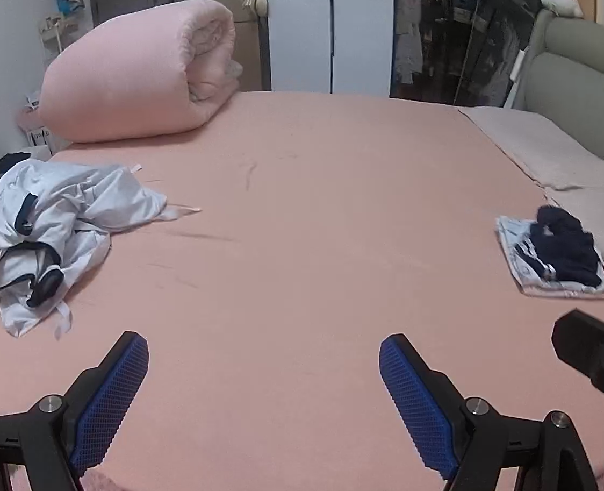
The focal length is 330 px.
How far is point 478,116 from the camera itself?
113.5 centimetres

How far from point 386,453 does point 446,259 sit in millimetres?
336

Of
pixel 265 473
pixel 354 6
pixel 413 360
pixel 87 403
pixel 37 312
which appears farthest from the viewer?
pixel 354 6

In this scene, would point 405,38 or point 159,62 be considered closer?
point 159,62

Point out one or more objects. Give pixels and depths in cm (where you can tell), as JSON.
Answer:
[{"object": "pale mat", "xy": [589, 194]}, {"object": "rolled pink duvet", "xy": [142, 79], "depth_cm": 72.0}, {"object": "pink bed", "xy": [299, 254], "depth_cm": 51.4}]

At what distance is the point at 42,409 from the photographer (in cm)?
6.0

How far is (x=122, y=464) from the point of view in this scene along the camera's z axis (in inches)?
9.80

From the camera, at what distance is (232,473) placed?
0.860 feet

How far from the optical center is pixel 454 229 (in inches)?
22.99

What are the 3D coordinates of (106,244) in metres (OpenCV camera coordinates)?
(-0.328, 0.000, 0.488)

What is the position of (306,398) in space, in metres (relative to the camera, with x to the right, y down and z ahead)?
(0.008, 0.165, 0.334)

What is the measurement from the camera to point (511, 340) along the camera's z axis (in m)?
0.39

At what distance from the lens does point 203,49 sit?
3.106 ft

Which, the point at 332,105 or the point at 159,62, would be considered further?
the point at 332,105

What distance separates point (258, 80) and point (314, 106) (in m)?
1.15

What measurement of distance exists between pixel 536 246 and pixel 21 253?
2.748 ft

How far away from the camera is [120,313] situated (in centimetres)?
40.4

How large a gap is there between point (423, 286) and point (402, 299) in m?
0.05
